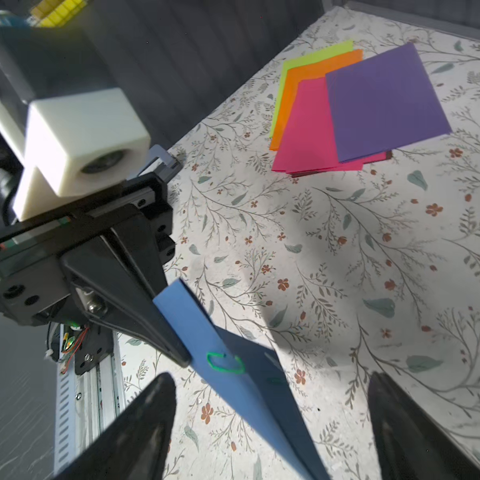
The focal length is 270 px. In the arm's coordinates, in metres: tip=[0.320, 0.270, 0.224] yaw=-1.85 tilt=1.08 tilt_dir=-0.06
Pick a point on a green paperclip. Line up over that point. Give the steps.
Green paperclip: pixel (224, 362)
Spot straight below the gripper: (357, 411)
Error right in the picture: about -0.030 m
Error up in the picture: about 0.012 m
Picture right, in the arm's axes = (cos(yaw), sin(yaw)) = (cos(-1.85), sin(-1.85)) = (-0.276, -0.961)
Picture up, in the arm's axes = (-sin(yaw), cos(yaw)) = (0.961, -0.276)
Move = error right * picture right + error up * picture up = -0.030 * (-0.276, -0.961) + 0.012 * (0.961, -0.276) = (0.020, 0.026) m
Goal = tip + move = (0.320, 0.270) + (0.020, 0.026) = (0.340, 0.296) m
Length of the move = sqrt(0.020^2 + 0.026^2) = 0.033 m
Lined up to begin with (within 0.02 m)? 0.033 >= 0.02, so no
